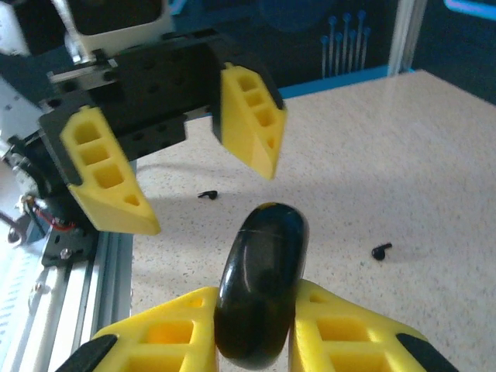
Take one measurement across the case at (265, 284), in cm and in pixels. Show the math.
Real size ≈ 1.9 cm
Opposite edges: (221, 276), (296, 291)
Size in pixels = √((296 - 221)² + (291 - 276)²) = 76 px
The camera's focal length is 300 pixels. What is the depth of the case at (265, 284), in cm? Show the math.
Depth = focal length × real size / size in pixels = 300 × 1.9 / 76 = 7.5 cm
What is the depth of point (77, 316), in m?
0.35
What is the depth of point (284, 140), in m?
0.58
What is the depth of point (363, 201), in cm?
43.9
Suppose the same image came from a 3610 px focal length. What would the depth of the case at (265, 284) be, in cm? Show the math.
Depth = focal length × real size / size in pixels = 3610 × 1.9 / 76 = 90.2 cm
